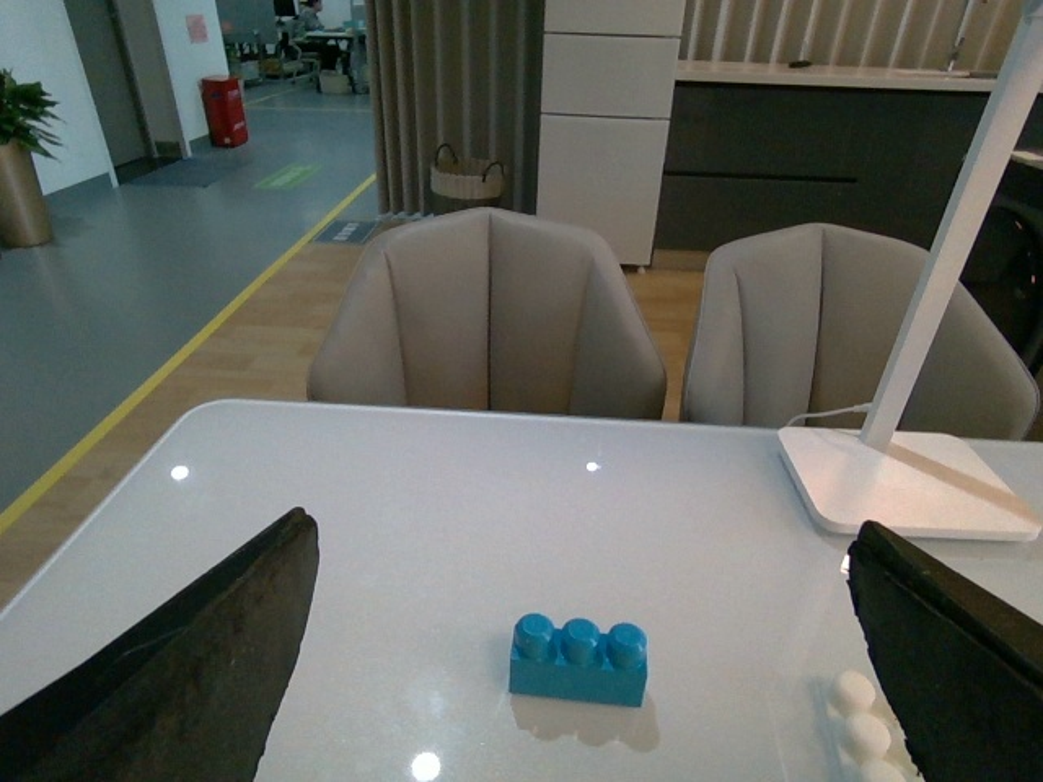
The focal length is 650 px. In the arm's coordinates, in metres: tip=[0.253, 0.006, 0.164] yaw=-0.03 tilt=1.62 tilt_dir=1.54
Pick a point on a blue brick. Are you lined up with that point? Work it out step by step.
Blue brick: pixel (571, 663)
Spot straight below the gripper: below the image
Offset right in the image ≈ 0.035 m
Offset up in the image ≈ 0.233 m
Image right, in the arm's axes = (cos(yaw), sin(yaw)) = (cos(-0.03), sin(-0.03)) = (1.000, -0.030)
Image up, in the arm's axes = (-sin(yaw), cos(yaw)) = (0.030, 1.000)
Move = offset right · image right + offset up · image up = 0.035 · (1.000, -0.030) + 0.233 · (0.030, 1.000) = (0.042, 0.232) m
Goal = tip + move = (0.253, 0.006) + (0.042, 0.232) = (0.295, 0.238) m
Length of the move = √(0.042² + 0.232²) = 0.236 m
Lined up (within 0.02 m)? 0.236 ≥ 0.02, so no
